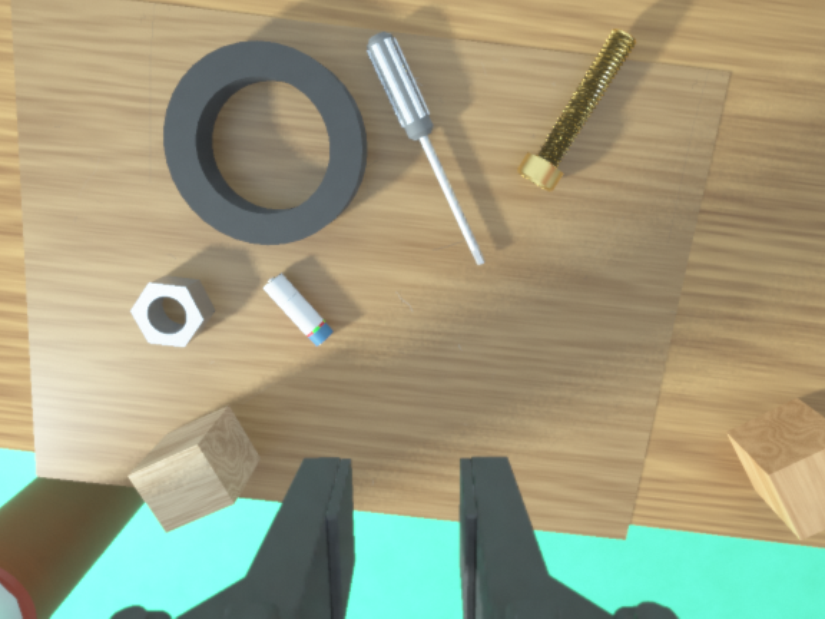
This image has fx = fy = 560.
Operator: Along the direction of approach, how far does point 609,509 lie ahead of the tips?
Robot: 24.5 centimetres
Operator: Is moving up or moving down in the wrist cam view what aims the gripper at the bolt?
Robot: up
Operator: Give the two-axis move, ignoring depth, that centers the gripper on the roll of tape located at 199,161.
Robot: 12.7 centimetres left and 5.9 centimetres up
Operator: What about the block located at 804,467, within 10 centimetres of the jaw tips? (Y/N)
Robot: N
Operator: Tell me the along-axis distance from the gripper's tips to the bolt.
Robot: 23.0 centimetres
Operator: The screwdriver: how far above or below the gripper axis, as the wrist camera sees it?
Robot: 8.4 centimetres up
